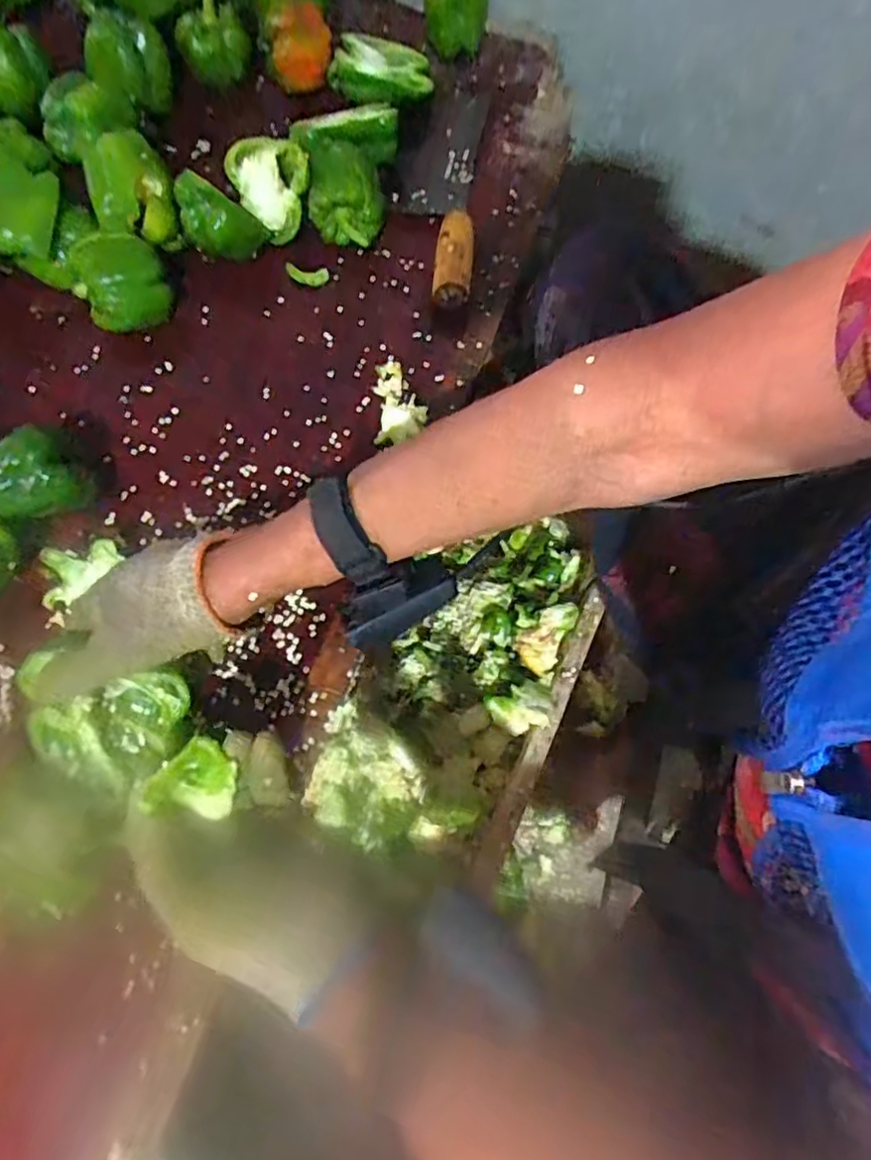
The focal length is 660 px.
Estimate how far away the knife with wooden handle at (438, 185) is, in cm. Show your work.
Edges: (459, 88), (438, 308)
True span ≈ 19.1 cm
Span in the image = sqrt((459 - 438)^2 + (308 - 88)^2) = 221 px
Distance = focal length * true span / span in the image = 660 * 19.1 / 221 = 57.0 cm
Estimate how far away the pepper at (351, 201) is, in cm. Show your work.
Edges: (346, 141), (346, 247)
True span ≈ 8.8 cm
Span in the image = 247 - 141 = 106 px
Distance = focal length * true span / span in the image = 660 * 8.8 / 106 = 54.8 cm
